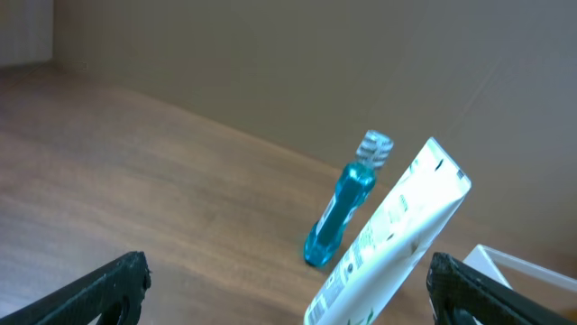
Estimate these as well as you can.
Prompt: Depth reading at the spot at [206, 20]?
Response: About 546 millimeters

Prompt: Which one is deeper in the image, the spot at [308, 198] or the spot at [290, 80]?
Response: The spot at [290, 80]

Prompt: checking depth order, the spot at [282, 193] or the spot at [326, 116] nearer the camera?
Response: The spot at [282, 193]

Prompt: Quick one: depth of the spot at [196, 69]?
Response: About 589 millimeters

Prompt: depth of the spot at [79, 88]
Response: About 550 millimeters

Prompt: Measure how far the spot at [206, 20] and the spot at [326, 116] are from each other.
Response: About 293 millimeters

